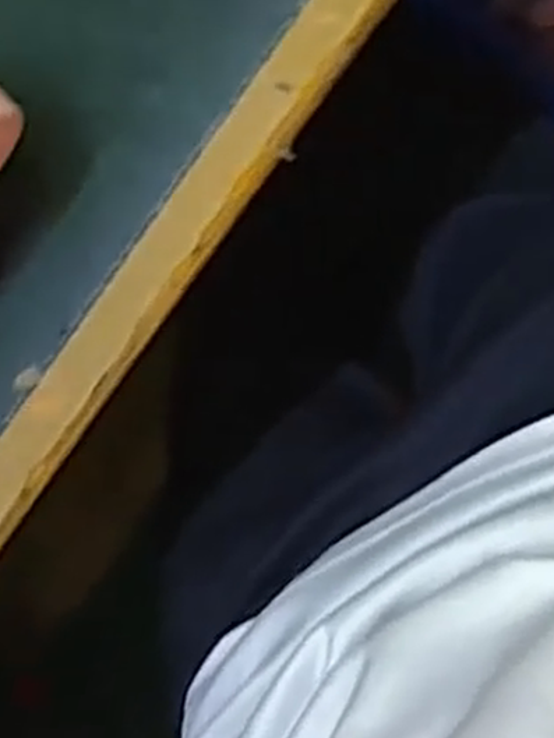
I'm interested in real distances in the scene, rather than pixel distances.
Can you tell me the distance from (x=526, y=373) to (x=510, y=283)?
12.8 centimetres

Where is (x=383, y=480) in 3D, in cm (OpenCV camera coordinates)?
(5.2, 5.4, 52.6)

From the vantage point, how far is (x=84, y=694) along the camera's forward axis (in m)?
1.136

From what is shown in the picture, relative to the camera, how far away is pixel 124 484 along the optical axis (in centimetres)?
117.0

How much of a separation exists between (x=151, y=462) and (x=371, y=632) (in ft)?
2.428

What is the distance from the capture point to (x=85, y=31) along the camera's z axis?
407 mm

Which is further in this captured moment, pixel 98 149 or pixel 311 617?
pixel 311 617

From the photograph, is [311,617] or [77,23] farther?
[311,617]

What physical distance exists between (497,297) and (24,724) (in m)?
0.736

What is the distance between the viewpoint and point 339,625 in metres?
0.463

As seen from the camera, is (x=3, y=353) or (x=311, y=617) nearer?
(x=3, y=353)

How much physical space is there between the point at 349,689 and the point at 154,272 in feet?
0.608

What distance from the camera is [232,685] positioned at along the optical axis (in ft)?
1.674

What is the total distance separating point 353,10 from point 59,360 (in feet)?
0.527

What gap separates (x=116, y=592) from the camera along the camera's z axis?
1147 mm

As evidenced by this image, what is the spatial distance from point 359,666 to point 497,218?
0.971 ft

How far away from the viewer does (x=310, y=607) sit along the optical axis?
1.609 feet

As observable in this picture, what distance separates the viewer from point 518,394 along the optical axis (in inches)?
20.19

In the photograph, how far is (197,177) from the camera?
0.378 meters

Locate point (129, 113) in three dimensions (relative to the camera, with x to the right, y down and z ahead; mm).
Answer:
(-54, -94, 405)

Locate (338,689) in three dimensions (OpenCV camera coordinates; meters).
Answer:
(0.026, 0.130, 0.443)
